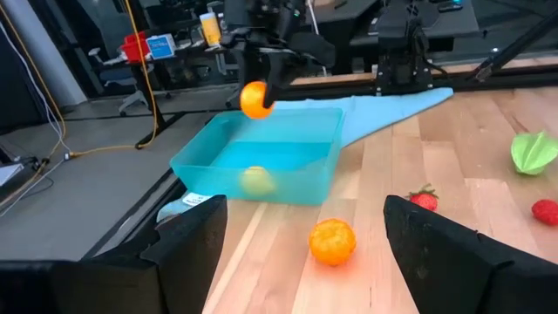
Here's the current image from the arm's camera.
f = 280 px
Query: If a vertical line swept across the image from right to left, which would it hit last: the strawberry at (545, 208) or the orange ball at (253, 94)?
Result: The orange ball.
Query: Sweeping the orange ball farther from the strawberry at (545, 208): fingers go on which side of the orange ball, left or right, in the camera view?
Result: Right.
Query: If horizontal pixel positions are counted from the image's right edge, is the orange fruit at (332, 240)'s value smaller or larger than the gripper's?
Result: Smaller.
